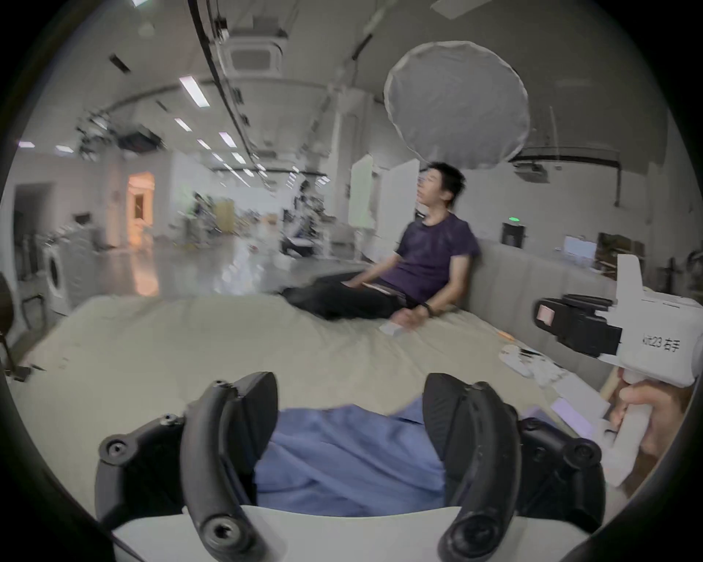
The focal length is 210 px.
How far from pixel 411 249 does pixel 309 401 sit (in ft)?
2.876

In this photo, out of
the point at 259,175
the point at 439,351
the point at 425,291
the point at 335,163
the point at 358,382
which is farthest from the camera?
the point at 259,175

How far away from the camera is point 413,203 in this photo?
2703 mm

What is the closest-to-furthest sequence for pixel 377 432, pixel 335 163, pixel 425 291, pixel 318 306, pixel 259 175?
1. pixel 377 432
2. pixel 318 306
3. pixel 425 291
4. pixel 335 163
5. pixel 259 175

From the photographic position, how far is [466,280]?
0.859 metres

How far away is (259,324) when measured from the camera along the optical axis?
2.171 feet

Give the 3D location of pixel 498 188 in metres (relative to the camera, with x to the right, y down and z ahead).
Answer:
(4.964, -3.168, 5.473)

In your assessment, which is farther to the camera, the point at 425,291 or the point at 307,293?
the point at 425,291

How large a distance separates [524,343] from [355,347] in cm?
68.5

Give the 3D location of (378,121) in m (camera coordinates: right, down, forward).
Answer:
(0.853, -5.180, 5.392)

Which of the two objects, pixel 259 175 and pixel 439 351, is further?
pixel 259 175

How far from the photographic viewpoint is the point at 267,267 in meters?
3.264

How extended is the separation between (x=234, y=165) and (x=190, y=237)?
2.815 m

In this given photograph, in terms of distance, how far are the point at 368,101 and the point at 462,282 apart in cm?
706.8

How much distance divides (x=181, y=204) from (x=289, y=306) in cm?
715.8

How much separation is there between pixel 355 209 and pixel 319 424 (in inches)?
171.07

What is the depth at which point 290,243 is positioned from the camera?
3.940 meters

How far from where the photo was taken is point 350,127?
5.119 meters

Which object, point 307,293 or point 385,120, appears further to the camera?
point 385,120

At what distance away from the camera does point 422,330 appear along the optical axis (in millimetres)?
731

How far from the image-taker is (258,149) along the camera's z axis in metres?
5.794

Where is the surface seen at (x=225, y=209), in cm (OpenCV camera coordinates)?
(-405.1, -234.5, 565.9)

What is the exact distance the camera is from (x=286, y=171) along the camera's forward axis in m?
6.348
